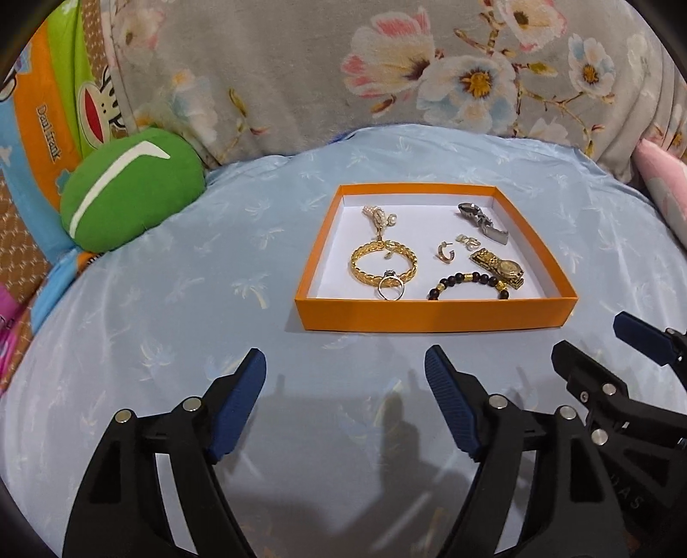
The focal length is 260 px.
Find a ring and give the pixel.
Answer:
(391, 289)

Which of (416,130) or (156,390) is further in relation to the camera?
(416,130)

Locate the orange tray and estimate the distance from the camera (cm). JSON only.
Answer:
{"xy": [434, 316], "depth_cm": 16.0}

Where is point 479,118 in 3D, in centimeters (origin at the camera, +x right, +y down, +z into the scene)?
(28.1, -33.1, 41.9)

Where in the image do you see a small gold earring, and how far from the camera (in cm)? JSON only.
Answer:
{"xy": [468, 241], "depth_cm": 24.9}

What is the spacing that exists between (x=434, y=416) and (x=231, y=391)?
0.111 meters

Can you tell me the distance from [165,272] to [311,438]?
272 millimetres

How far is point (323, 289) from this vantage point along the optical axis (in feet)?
0.722

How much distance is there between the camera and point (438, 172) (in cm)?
38.2

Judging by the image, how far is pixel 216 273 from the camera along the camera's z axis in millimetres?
261

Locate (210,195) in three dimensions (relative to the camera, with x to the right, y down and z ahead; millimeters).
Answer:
(-243, -152, 423)

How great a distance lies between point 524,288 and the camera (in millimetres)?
192

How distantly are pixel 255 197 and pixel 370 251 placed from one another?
23.4 cm

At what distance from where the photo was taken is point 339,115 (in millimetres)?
459

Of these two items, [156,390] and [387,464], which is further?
[156,390]

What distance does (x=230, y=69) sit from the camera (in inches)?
14.06

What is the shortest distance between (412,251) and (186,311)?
0.743ft

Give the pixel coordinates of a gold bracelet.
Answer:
(383, 263)

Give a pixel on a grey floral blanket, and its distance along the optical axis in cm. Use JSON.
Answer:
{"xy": [387, 77], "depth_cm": 38.4}

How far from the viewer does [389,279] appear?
216 millimetres

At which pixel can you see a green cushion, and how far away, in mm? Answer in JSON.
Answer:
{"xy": [129, 189], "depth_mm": 367}

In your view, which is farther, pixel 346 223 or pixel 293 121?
pixel 293 121

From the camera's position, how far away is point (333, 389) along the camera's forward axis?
15.1 cm
